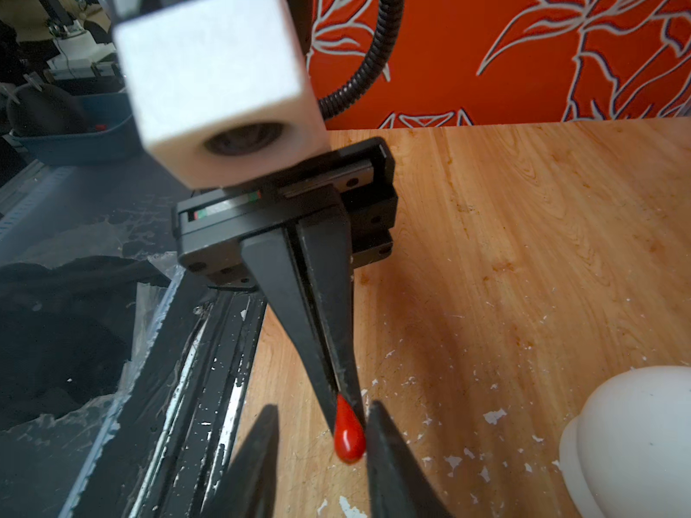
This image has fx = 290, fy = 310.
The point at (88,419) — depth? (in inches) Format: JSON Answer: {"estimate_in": 10.6}
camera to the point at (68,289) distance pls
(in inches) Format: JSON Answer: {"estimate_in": 14.3}
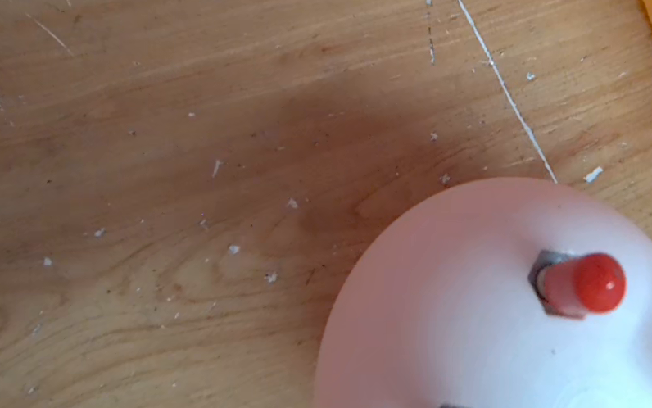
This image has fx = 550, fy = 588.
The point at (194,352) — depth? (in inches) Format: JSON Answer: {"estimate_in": 9.2}
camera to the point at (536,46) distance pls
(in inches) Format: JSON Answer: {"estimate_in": 9.6}
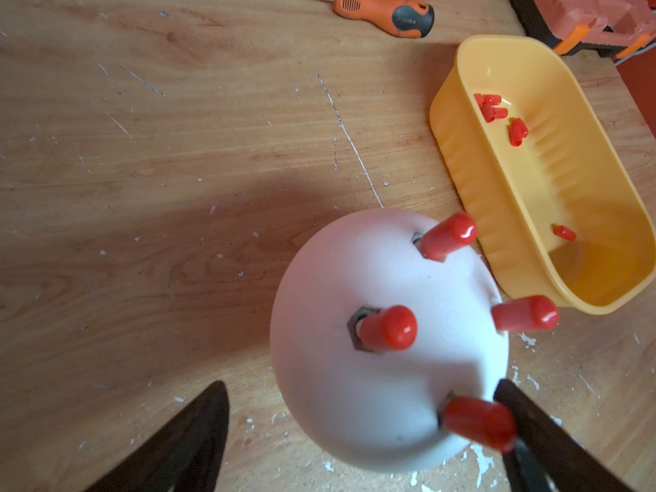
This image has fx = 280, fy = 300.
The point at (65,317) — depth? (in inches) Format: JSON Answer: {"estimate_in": 6.7}
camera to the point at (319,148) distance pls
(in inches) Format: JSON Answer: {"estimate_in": 9.4}
